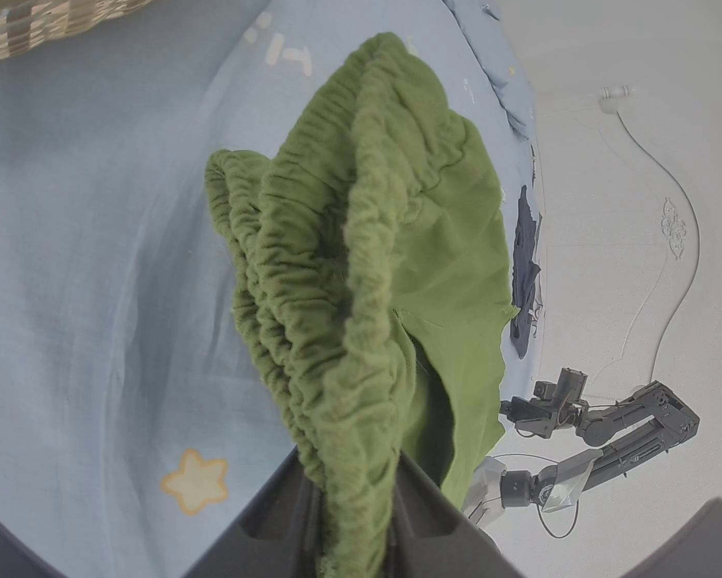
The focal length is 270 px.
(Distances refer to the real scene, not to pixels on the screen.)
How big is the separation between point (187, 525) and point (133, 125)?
19.0 cm

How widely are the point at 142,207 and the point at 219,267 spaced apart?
42mm

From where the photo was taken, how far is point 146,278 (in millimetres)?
88

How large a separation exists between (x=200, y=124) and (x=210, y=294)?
80 millimetres

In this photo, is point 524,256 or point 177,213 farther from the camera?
point 524,256

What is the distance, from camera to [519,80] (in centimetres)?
60.3

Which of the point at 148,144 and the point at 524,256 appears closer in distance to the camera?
the point at 148,144

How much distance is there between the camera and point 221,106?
0.11 meters

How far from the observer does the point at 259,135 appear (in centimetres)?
12.4

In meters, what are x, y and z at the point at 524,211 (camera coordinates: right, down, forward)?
(0.456, -0.217, 0.670)

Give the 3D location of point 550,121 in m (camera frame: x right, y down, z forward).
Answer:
(0.885, -0.782, 0.973)

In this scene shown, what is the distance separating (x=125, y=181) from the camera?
0.260 ft

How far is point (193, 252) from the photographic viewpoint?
0.10 metres

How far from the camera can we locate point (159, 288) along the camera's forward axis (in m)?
0.09

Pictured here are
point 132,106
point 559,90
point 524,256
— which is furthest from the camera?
point 559,90

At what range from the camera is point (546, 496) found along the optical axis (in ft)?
1.27

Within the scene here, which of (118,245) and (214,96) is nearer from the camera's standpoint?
(118,245)

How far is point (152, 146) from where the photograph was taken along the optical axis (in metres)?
0.09

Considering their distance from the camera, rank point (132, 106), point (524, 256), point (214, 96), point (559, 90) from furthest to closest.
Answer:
1. point (559, 90)
2. point (524, 256)
3. point (214, 96)
4. point (132, 106)

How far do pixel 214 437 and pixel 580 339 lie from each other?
108.1 centimetres

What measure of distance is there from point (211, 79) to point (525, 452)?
1166 mm

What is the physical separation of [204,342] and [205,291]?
0.02m

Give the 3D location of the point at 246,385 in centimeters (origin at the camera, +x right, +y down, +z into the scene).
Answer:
(-5.7, 4.8, 12.1)
